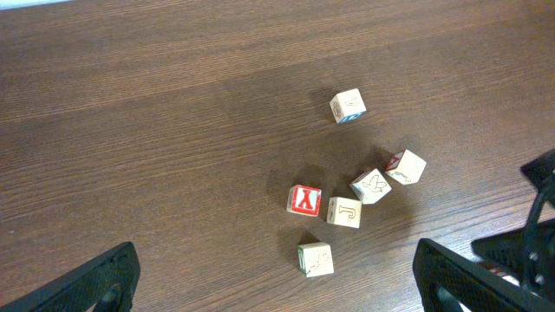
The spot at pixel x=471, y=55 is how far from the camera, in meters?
About 0.427 m.
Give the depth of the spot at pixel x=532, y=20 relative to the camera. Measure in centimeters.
About 45.9 cm.
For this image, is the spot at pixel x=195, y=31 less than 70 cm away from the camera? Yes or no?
Yes.
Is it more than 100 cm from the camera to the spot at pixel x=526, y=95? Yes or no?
No.
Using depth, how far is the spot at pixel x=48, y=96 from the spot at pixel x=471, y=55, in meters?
About 0.582 m.
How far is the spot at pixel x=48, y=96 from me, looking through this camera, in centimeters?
About 32.7 cm.
